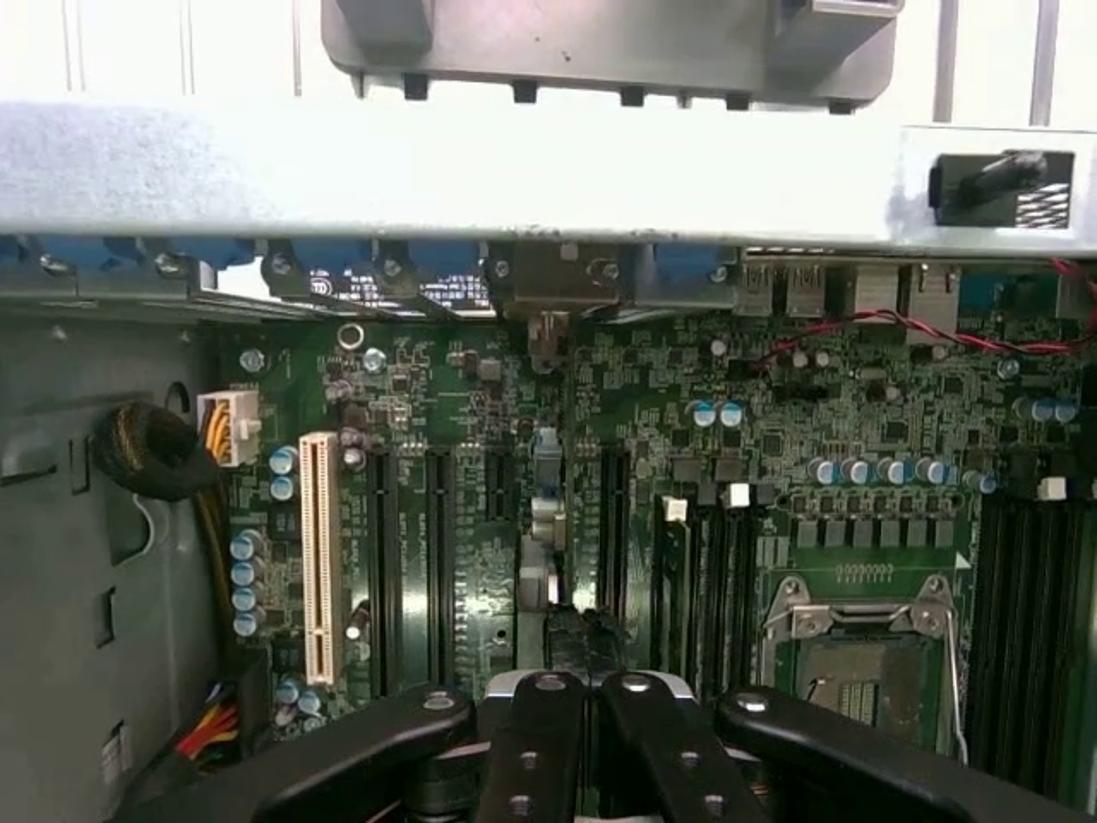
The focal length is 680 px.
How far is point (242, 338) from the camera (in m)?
0.23
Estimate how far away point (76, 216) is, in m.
0.08
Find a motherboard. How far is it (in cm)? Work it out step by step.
Position in the image: (763, 513)
Opposite edges: (233, 519), (980, 538)
Apparent size = sqrt((980 - 233)^2 + (538 - 519)^2) = 747 px
Real size ≈ 27.6 cm
Depth = focal length * real size / apparent size = 680 * 27.6 / 747 = 25.1 cm
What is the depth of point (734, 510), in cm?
23.2
